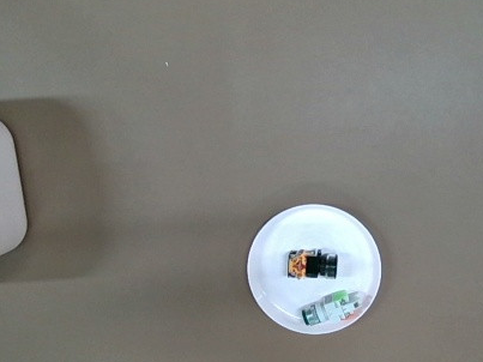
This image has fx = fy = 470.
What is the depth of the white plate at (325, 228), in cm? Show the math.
Physical size ≈ 18.4 cm
Edge pixels: (247, 269), (380, 269)
Apparent size = 380 - 247 = 133 px
Distance from the camera = focal length * physical size / apparent size = 470 * 18.4 / 133 = 65.0 cm
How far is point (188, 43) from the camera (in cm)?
61.5
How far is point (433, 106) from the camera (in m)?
0.613
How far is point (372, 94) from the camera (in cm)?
61.4
